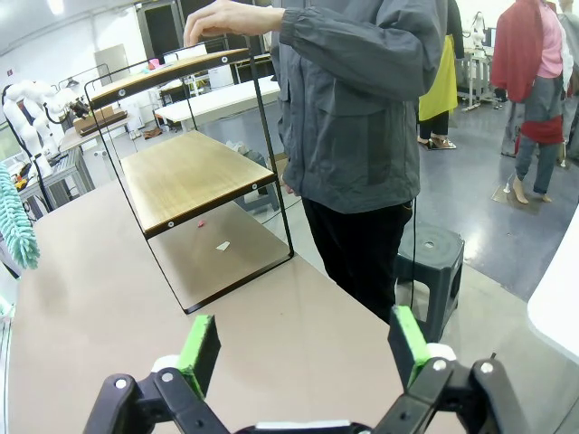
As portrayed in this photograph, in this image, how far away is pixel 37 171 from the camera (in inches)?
69.40

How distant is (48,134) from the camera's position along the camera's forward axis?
2.127 meters

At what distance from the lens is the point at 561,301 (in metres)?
0.351

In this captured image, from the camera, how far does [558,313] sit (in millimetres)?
337

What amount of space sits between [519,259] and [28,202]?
3.324 metres

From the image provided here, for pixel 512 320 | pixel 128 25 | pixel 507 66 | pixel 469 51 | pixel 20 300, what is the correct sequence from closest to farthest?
pixel 20 300
pixel 512 320
pixel 507 66
pixel 469 51
pixel 128 25

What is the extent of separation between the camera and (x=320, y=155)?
2.172 feet

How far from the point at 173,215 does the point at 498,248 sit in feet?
5.713

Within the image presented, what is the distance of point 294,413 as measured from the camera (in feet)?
1.086

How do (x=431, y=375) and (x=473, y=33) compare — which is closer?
(x=431, y=375)

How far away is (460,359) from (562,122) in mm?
1617

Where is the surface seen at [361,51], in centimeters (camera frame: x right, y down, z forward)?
(10.5, -25.3, 42.4)

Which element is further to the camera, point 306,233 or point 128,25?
point 128,25

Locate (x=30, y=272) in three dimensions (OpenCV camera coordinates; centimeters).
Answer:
(-67.7, 12.5, 65.0)

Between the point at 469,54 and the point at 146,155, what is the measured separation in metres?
4.036

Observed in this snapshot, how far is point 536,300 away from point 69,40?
6401 millimetres

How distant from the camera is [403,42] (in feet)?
1.374

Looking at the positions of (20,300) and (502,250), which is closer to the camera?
(20,300)

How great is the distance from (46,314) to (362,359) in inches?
23.85

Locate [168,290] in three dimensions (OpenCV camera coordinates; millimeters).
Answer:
(-213, 116, 538)

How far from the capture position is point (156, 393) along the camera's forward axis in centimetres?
8.9

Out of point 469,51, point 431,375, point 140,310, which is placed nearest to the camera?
point 431,375

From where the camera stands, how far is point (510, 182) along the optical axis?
1999 millimetres
